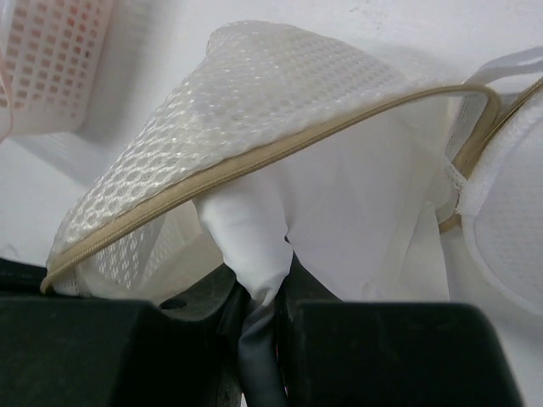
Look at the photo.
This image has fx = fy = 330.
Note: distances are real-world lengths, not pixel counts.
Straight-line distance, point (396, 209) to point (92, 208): 16.1 centimeters.
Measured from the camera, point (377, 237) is 19.5 centimeters away.
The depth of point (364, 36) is 22.1 centimeters.
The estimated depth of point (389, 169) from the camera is 19.1 centimeters.
